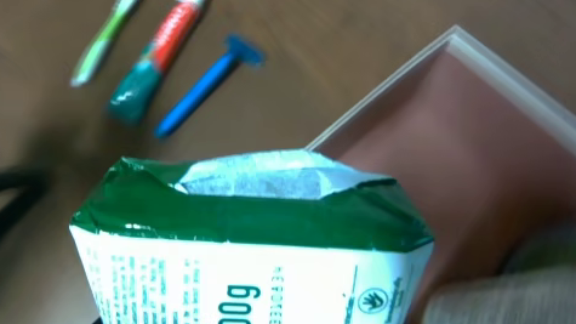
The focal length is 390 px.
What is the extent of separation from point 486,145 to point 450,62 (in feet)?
0.24

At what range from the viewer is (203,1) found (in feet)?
1.22

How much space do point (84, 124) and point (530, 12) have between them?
1.361 feet

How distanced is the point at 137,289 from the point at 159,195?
0.048 feet

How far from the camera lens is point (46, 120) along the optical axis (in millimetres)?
344

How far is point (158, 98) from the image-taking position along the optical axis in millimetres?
351

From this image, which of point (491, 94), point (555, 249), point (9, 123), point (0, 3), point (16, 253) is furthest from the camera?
point (0, 3)

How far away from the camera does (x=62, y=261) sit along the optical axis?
12.01 inches

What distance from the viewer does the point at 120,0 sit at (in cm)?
38.4

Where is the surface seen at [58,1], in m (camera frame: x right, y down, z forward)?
(-0.234, -0.164, 0.387)

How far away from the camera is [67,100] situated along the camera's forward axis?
0.35 meters

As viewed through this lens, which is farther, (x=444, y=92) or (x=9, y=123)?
(x=9, y=123)

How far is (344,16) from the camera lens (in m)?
0.38

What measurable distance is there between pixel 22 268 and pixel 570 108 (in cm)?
47.4

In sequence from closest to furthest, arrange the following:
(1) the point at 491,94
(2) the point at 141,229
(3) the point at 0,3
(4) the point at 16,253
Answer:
(2) the point at 141,229 → (1) the point at 491,94 → (4) the point at 16,253 → (3) the point at 0,3

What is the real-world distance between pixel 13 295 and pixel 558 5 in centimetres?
53.4

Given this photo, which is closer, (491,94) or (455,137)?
(491,94)

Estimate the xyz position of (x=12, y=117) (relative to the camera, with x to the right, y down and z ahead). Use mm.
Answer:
(-257, -42, 346)

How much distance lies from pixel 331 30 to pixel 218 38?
0.10m

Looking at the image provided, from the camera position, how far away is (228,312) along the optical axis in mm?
59

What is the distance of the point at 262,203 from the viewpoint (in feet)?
0.20

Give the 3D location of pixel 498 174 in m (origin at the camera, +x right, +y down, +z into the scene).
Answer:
(0.164, 0.010, 0.322)
